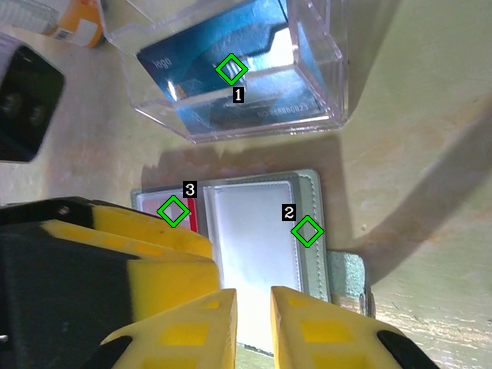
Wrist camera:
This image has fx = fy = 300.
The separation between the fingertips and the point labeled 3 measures 12 cm.
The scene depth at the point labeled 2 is 15 cm.
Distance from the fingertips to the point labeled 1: 10 cm.
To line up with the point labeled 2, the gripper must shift right.
